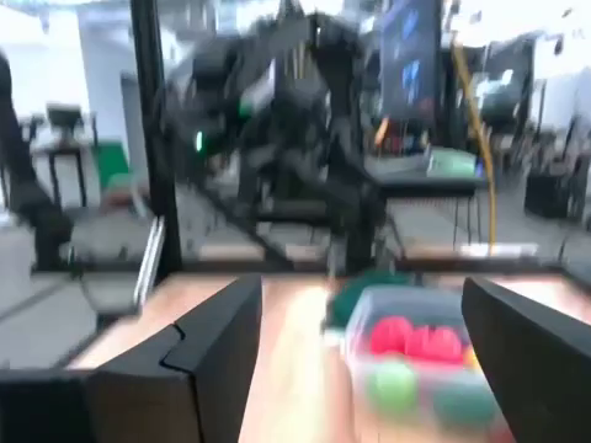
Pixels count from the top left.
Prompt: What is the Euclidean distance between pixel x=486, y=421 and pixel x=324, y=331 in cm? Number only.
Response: 24.2

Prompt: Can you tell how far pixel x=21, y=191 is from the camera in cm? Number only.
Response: 76.6

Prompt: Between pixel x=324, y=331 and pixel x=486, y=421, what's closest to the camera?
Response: pixel x=486, y=421

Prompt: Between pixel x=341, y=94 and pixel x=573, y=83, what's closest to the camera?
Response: pixel x=341, y=94

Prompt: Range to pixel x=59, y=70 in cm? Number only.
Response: 445.9

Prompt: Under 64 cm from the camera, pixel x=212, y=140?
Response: Yes.

